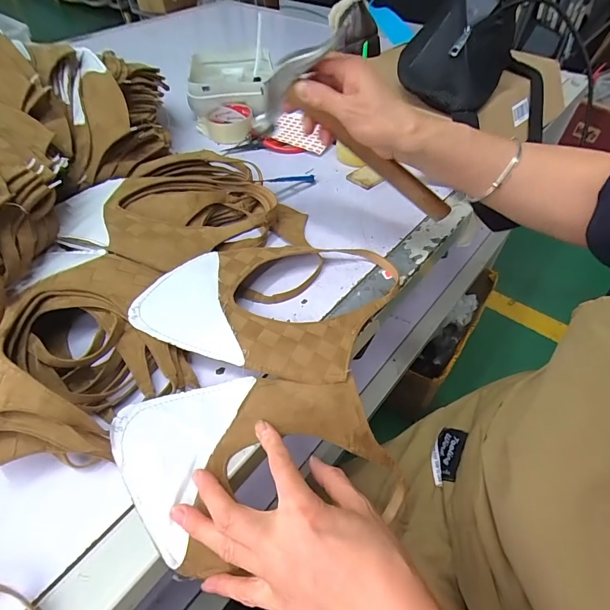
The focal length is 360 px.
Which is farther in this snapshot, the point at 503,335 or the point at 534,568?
the point at 503,335

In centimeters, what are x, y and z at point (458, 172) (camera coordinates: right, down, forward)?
(14.4, -12.5, 34.2)

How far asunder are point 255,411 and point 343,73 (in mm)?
305

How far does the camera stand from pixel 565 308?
4.395 feet

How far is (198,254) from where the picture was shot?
39.2cm

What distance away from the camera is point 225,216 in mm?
468

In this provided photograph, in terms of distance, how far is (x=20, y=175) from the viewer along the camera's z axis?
0.350m

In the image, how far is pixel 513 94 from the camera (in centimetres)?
55.7

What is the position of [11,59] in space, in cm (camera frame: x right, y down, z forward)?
(-35.2, -29.5, 43.5)

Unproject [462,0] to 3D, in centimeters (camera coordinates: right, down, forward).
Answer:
(20.5, -39.7, 47.3)

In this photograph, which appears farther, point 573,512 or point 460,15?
point 460,15

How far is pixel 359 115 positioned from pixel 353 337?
0.204 m

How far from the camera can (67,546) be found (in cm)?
25.4

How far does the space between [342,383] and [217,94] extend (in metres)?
0.563

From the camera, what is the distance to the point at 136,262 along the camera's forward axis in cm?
37.6

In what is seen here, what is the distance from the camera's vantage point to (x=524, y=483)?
256 millimetres

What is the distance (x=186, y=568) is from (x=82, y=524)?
0.082 meters

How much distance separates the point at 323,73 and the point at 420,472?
438 mm

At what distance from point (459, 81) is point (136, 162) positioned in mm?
454

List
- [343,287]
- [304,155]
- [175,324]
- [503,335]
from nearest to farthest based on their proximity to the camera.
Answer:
[175,324] → [343,287] → [304,155] → [503,335]

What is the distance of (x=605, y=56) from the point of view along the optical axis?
1.780 m

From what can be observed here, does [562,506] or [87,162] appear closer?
[562,506]

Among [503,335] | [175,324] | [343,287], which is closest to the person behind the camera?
[175,324]
